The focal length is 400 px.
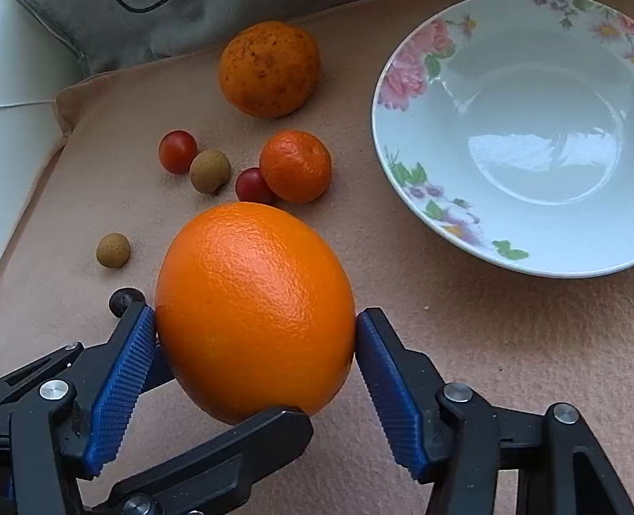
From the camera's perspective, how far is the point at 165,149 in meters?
0.273

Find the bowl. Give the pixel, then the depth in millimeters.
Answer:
(404, 178), 171 millimeters

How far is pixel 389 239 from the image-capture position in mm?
195

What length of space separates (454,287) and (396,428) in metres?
0.098

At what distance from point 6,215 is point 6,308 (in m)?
0.125

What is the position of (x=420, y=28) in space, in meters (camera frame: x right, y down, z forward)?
(0.066, -0.131, 0.201)

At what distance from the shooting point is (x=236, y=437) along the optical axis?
8.7cm

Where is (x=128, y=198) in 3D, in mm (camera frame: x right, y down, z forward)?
(-157, -48, 304)

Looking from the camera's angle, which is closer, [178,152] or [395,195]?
[395,195]

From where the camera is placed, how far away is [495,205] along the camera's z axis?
0.167 m

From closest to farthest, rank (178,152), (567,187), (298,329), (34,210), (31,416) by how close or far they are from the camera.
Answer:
(31,416), (298,329), (567,187), (178,152), (34,210)

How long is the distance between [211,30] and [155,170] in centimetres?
14.0

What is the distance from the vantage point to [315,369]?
0.104 m

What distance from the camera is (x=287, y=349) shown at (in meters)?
0.099

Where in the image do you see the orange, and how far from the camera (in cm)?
(256,311), 9.9 cm

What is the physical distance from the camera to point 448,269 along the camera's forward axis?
6.88 inches

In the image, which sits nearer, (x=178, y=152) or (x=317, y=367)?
(x=317, y=367)

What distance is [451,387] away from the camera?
8.5 cm

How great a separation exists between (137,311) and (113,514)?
0.192 feet
